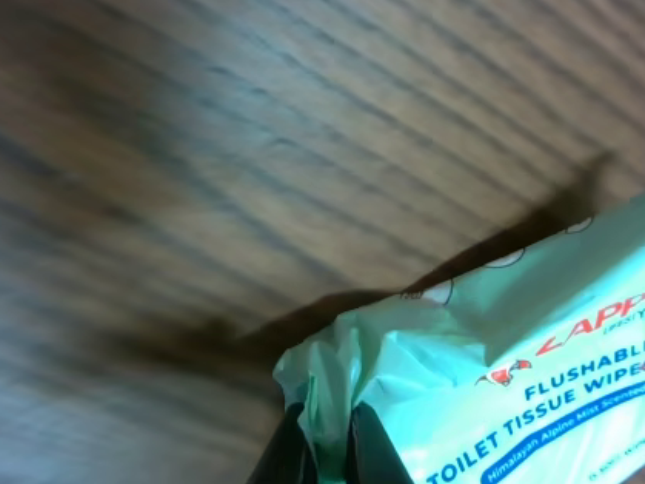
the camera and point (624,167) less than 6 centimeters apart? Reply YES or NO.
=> NO
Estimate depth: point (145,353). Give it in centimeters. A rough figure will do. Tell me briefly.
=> From the lens, point (145,353) is about 10 centimeters away.
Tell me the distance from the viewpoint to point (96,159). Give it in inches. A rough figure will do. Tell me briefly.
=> Seen from the camera, point (96,159) lies at a depth of 3 inches.
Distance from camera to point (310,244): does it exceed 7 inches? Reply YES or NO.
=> NO
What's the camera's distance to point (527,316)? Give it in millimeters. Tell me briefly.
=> In camera coordinates, point (527,316) has a depth of 105 millimeters.
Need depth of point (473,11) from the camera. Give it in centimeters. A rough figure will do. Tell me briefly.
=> The depth of point (473,11) is 11 centimeters.
